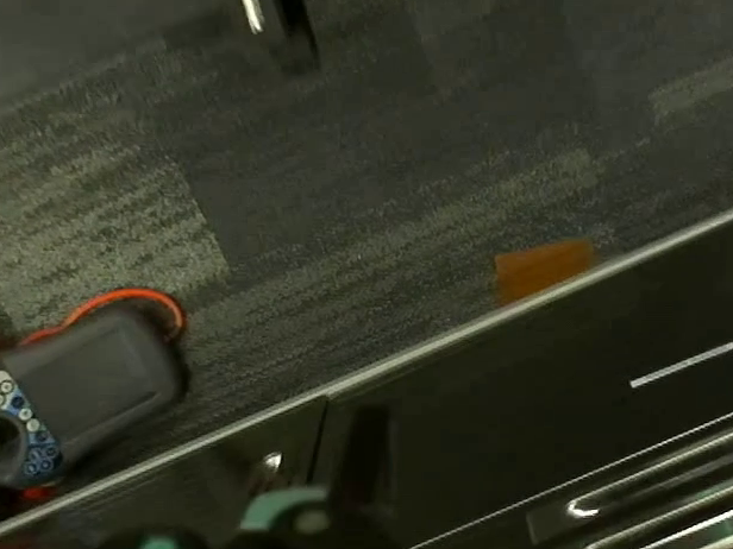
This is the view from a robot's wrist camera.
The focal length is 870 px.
How far does the camera sit from the spot at pixel [217, 207], in inches? No need to be exact. Answer: Roughly 47 inches.
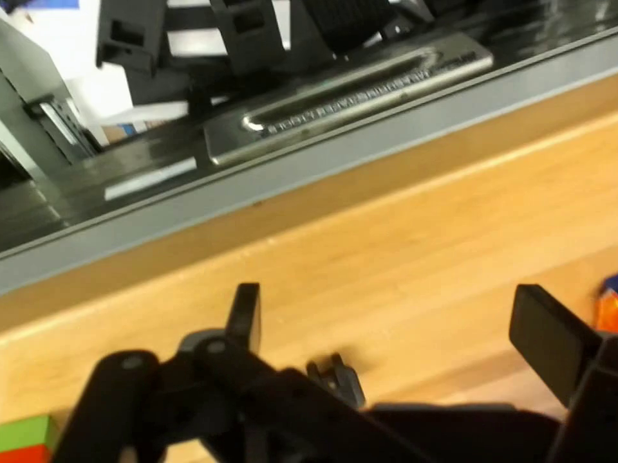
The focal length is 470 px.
How far does the camera sit from the spot at pixel [588, 188], in inches? No need to be exact. Answer: Roughly 11 inches.
